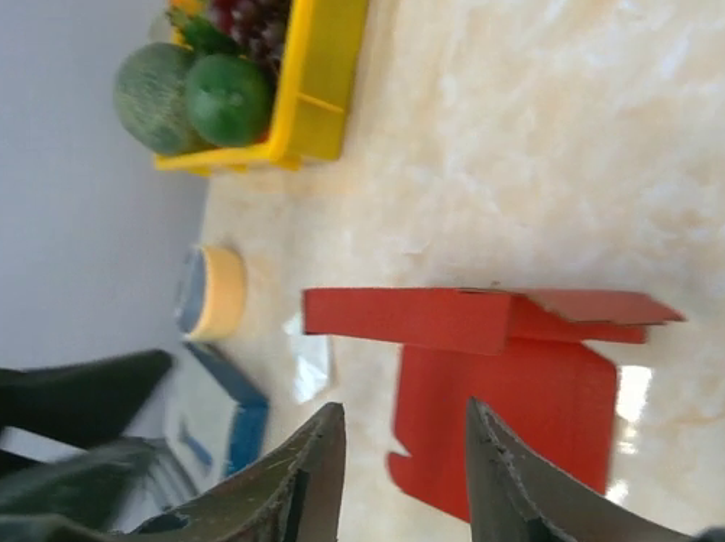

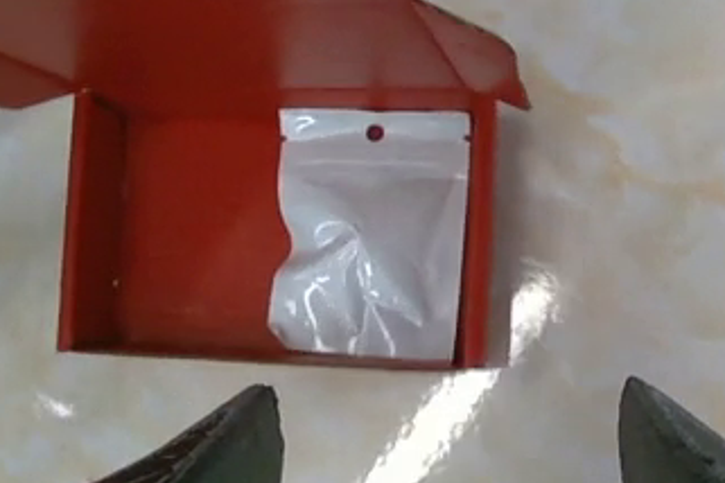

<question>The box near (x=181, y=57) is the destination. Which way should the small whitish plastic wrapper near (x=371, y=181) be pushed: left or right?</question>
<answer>left</answer>
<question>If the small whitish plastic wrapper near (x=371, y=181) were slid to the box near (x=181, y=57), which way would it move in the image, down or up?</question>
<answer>up</answer>
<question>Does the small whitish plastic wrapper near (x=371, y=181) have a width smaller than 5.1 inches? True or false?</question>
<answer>true</answer>
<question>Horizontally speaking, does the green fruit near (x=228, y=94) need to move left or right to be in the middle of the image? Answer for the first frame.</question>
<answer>right</answer>
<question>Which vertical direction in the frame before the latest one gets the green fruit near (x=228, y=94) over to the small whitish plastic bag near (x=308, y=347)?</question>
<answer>down</answer>
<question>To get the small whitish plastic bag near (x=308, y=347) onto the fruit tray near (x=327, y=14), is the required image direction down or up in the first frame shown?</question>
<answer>up</answer>
